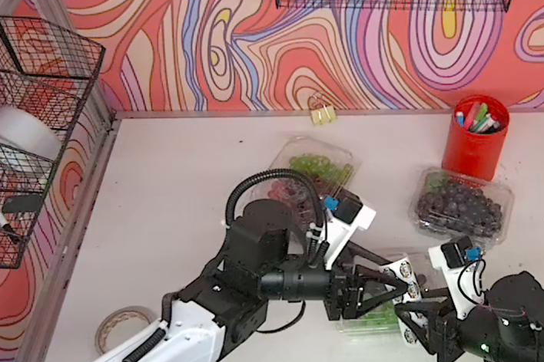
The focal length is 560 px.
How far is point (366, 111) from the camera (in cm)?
126.8
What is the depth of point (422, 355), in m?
0.897
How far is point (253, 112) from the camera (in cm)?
126.5
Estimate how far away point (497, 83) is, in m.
1.217
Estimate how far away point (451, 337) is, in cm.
67.3
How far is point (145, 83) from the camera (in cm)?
120.4
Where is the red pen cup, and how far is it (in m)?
(477, 125), 1.069 m
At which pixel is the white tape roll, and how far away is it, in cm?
(18, 129), 75.0 cm
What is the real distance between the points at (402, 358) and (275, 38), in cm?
64.6
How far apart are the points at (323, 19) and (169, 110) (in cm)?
41.7
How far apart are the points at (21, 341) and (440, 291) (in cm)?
72.6
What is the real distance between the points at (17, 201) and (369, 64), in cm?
69.8
